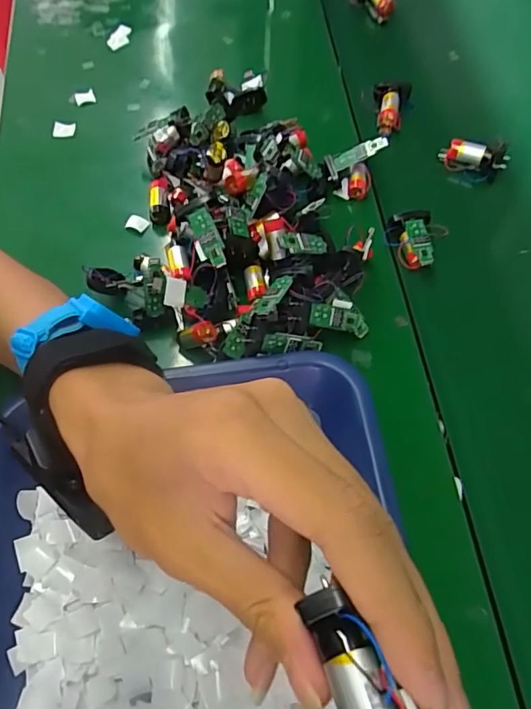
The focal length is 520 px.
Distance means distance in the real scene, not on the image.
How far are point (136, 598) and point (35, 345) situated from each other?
16.8 centimetres

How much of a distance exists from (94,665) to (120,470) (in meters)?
0.189

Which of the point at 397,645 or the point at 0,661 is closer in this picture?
the point at 397,645

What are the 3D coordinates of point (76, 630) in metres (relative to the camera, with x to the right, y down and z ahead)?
(-0.112, 0.163, 0.285)

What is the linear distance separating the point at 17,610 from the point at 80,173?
15.25 inches

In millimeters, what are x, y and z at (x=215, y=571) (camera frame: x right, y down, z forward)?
(-15, 65, 149)

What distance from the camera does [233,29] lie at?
0.582 metres

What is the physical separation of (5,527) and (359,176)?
382 mm

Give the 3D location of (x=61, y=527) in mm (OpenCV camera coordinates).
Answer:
(-131, 111, 314)

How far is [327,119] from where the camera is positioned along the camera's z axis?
521 mm

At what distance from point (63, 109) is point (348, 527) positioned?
1.758 ft

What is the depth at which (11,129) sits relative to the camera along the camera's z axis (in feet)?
1.624

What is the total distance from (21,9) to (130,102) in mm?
225

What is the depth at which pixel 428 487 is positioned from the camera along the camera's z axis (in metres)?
0.351

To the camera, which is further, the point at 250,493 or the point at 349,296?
the point at 349,296

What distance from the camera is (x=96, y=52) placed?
22.24 inches

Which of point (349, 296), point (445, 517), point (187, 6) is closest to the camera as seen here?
point (445, 517)

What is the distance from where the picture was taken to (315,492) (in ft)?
0.411

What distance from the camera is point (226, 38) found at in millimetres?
574

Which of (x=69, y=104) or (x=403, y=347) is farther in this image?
(x=69, y=104)

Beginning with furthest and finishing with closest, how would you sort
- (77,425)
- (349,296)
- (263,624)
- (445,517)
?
(349,296)
(445,517)
(77,425)
(263,624)

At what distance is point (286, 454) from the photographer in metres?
0.129

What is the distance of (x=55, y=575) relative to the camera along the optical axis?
0.298 metres
